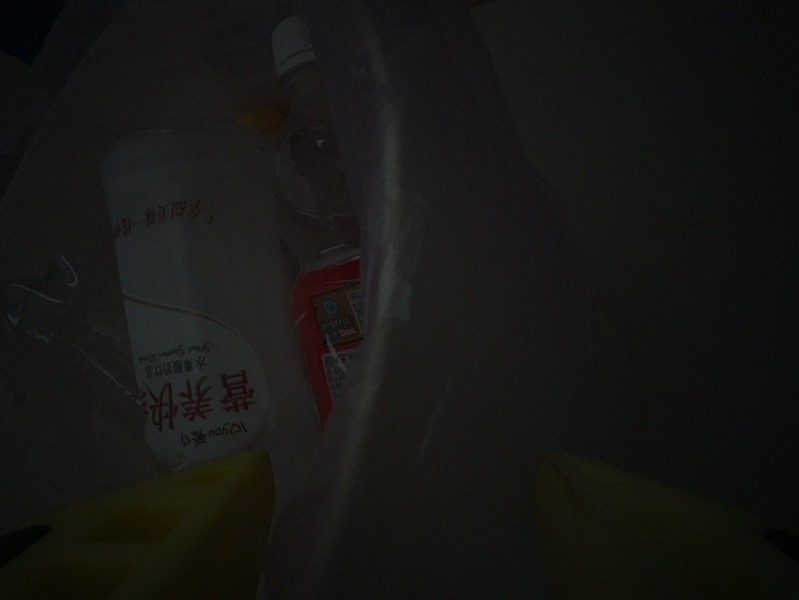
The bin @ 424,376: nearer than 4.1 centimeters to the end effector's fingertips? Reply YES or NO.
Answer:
YES.
